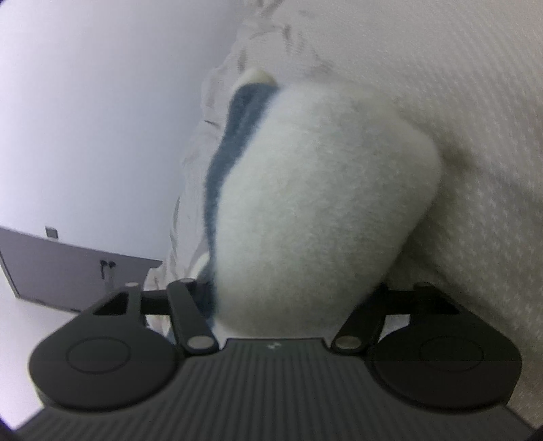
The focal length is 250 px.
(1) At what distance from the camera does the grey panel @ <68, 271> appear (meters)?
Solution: Roughly 1.292 m.
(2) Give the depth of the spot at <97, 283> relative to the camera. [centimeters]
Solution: It's roughly 145.9 cm from the lens.
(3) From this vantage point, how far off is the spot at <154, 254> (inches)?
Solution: Maybe 57.4 in.
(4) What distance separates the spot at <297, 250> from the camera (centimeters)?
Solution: Estimated at 8.8 cm.
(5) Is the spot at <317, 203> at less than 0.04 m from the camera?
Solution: No
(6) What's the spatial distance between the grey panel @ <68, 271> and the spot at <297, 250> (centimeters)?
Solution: 195.5 cm
